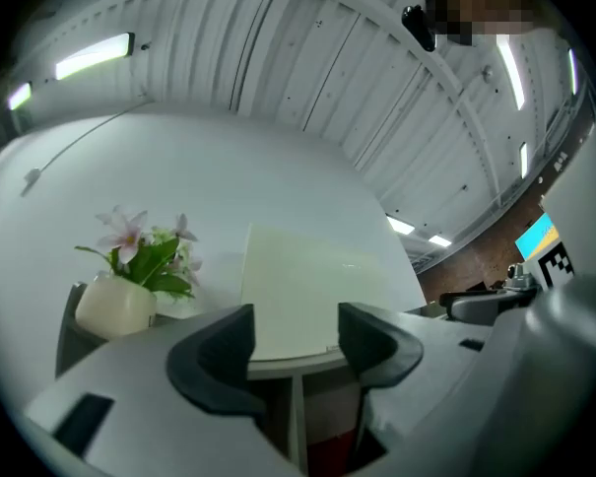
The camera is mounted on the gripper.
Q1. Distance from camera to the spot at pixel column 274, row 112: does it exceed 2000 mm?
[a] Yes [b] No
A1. [b] No

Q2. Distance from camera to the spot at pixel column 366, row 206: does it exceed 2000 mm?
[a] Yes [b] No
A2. [b] No

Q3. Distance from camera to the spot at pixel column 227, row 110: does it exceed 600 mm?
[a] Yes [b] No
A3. [a] Yes

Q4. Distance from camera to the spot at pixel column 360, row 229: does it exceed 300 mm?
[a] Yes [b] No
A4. [a] Yes

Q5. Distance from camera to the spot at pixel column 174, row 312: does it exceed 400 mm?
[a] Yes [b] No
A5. [b] No

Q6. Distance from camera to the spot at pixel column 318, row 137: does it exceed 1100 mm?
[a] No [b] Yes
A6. [b] Yes

